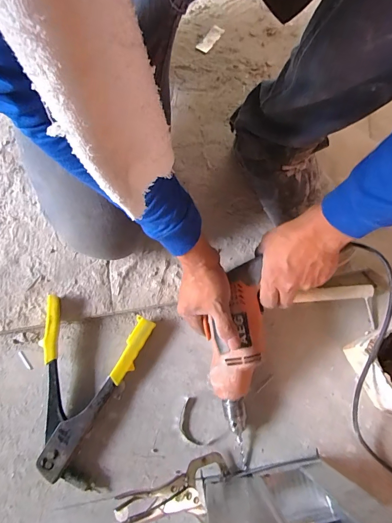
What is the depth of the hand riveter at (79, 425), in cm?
49.4
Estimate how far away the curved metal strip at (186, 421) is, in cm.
49.2
